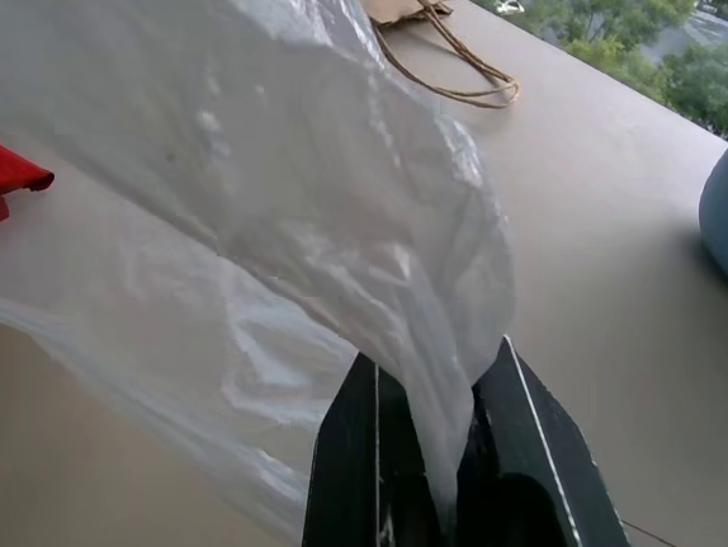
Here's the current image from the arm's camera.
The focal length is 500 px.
* **pixel x=359, y=433 depth estimate:** 2.4 inches
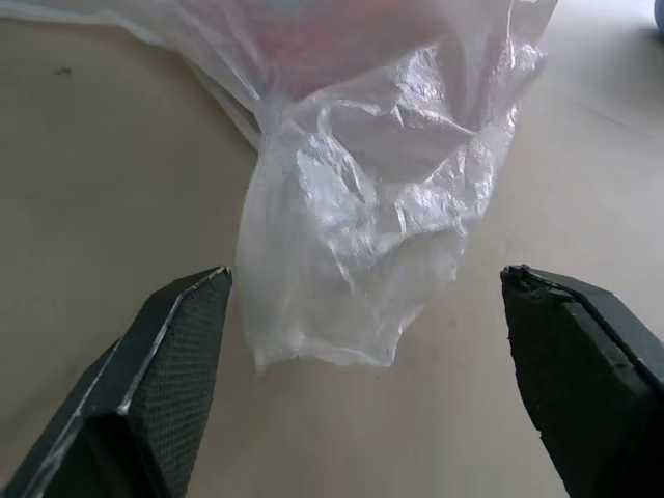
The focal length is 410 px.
* **pixel x=150, y=321 depth estimate:** 2.7 inches
